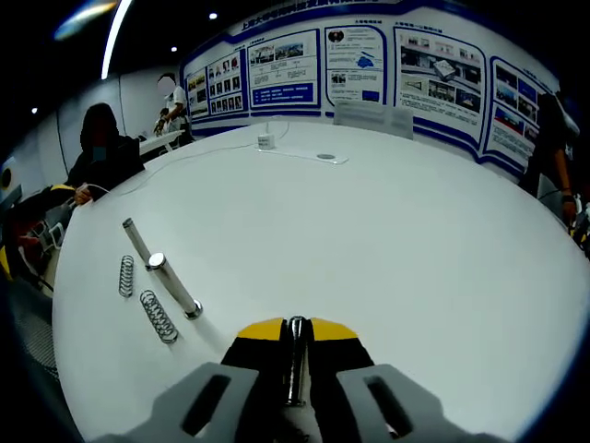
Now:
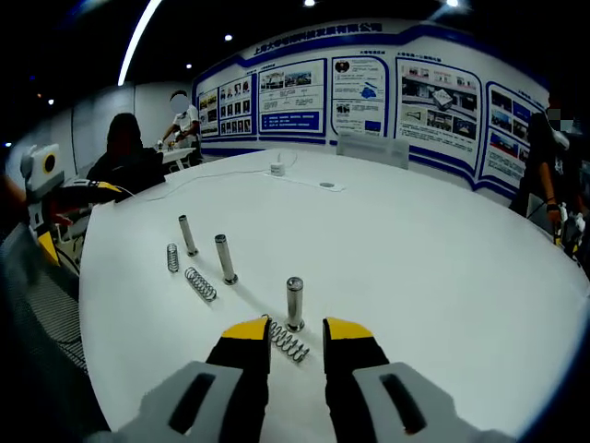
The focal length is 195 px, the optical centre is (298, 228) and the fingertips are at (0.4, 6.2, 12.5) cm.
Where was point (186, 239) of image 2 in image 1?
[139, 250]
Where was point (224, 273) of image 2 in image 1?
[182, 303]
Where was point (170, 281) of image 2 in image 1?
[124, 307]
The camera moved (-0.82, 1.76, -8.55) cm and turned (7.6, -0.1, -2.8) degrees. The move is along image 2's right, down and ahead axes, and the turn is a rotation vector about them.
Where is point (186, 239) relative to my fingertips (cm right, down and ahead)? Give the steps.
Match in image 1: (139, 250)
Lens distortion: too large to triangulate
Depth ≈ 22.7 cm
Right of the camera ≈ -14.8 cm
Down from the camera ≈ 1.4 cm
Offset = (right, down, depth) - fingertips = (-14.8, 1.4, 22.7) - (0.4, 6.2, 12.5) = (-15.2, -4.8, 10.2) cm
If I closed now, would that point be between the fingertips? no
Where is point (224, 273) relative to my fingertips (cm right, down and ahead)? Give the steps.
Match in image 1: (182, 303)
Lens distortion: too large to triangulate
Depth ≈ 19.5 cm
Right of the camera ≈ -8.0 cm
Down from the camera ≈ 4.8 cm
Offset = (right, down, depth) - fingertips = (-8.0, 4.8, 19.5) - (0.4, 6.2, 12.5) = (-8.4, -1.4, 7.0) cm
If I closed now, would that point be between the fingertips? no
